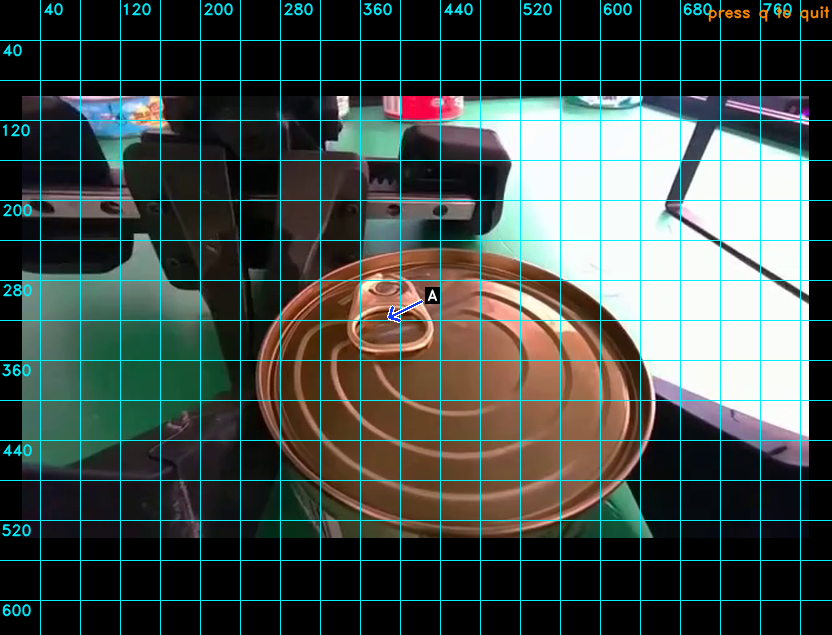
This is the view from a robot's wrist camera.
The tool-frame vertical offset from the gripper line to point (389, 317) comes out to 2.2cm up.
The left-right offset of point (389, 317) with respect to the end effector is 1.7cm to the left.
